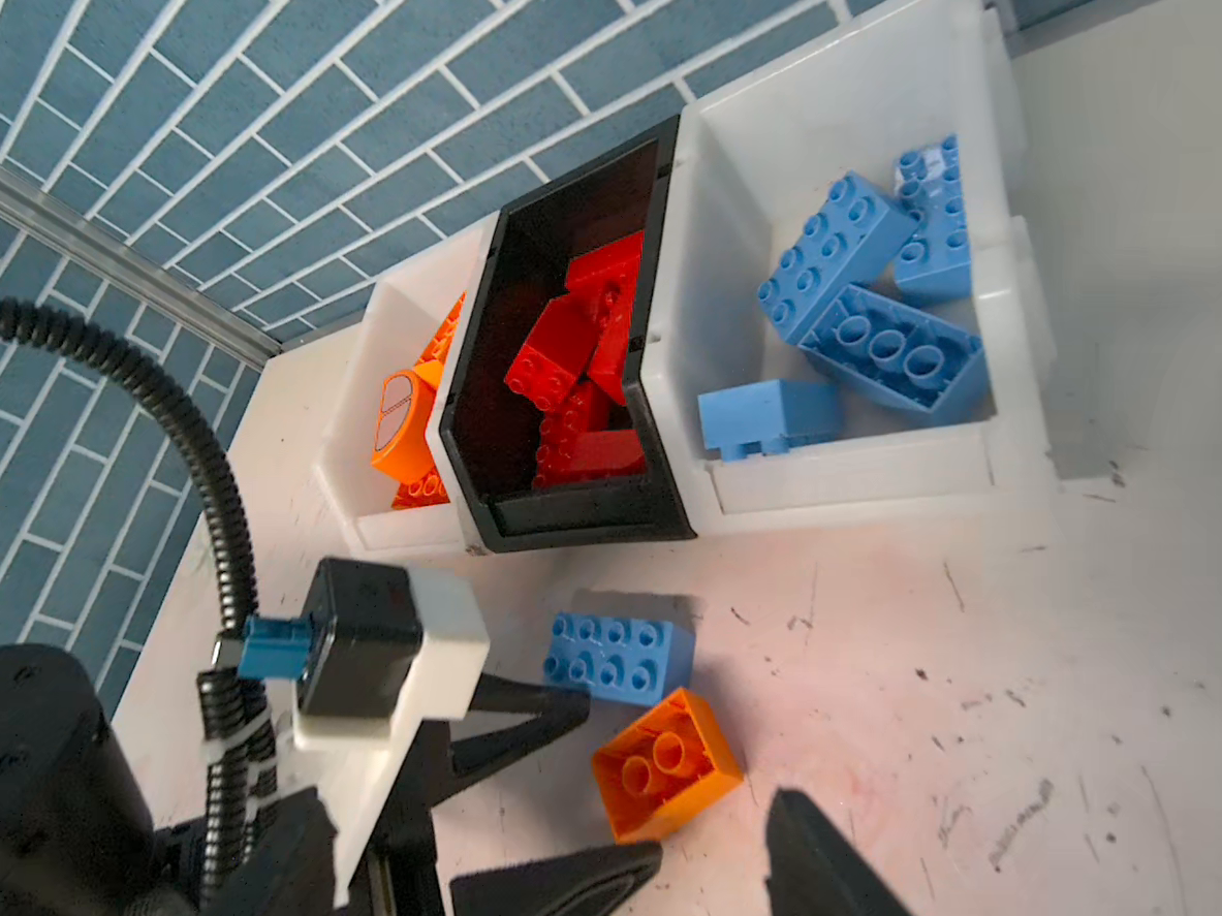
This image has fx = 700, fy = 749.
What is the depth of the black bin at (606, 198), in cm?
35.6
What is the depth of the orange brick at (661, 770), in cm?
26.9
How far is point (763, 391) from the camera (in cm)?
24.7
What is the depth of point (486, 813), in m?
0.328
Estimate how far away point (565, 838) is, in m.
0.297
